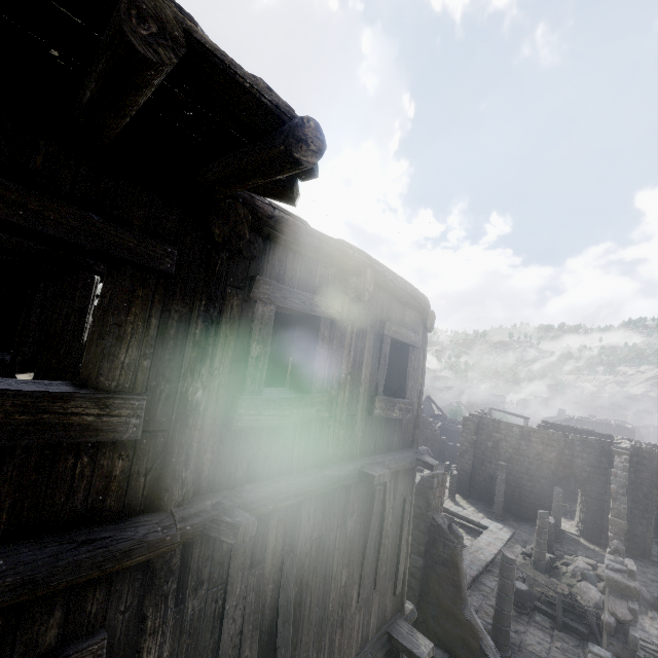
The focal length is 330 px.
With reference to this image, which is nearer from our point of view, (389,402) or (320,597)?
(320,597)

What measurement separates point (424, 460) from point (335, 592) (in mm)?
2453

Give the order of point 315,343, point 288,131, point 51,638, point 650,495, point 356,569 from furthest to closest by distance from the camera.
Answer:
point 650,495 → point 356,569 → point 315,343 → point 51,638 → point 288,131

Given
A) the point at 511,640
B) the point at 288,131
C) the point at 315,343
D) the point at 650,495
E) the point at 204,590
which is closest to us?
the point at 288,131

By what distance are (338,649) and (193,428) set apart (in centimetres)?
399

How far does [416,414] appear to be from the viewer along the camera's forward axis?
19.8 feet

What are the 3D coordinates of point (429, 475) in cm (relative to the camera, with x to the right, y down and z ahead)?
(338, 494, 1110)

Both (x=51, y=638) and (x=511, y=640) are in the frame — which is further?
(x=511, y=640)

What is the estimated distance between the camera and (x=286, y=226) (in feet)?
11.3

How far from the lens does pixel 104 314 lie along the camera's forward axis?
2.38 metres

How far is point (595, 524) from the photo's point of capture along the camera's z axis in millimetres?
22703

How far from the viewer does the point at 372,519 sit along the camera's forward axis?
4.75 meters

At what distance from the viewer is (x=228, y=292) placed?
3.01 metres

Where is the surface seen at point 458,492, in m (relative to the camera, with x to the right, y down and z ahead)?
(11.11, 14.12, 28.33)

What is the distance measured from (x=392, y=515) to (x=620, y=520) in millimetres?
21211

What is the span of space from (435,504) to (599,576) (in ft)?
44.1

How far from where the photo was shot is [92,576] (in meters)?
2.11

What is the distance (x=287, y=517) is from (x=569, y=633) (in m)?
17.2

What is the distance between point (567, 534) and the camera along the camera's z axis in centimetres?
2330

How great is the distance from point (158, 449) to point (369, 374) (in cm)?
295

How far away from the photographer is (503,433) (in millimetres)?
27391

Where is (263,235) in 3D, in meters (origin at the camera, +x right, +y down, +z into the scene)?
(-0.66, -0.94, 3.31)

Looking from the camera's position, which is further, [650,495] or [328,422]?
[650,495]
